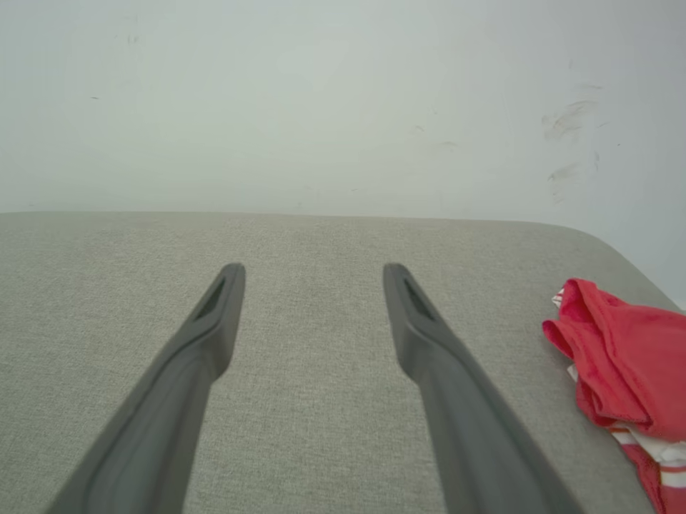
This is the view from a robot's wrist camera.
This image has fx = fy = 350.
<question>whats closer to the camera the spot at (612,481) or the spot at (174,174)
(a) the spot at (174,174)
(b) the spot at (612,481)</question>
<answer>b</answer>
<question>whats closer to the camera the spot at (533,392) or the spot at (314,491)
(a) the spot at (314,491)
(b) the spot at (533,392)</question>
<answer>a</answer>
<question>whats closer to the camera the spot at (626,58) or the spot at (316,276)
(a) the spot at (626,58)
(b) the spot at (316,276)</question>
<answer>b</answer>
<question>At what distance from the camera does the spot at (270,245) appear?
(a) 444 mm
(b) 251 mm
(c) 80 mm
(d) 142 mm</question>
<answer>a</answer>
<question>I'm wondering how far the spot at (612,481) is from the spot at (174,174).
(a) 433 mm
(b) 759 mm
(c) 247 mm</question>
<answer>b</answer>
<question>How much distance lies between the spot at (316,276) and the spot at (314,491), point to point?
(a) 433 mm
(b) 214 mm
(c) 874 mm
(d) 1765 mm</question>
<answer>b</answer>
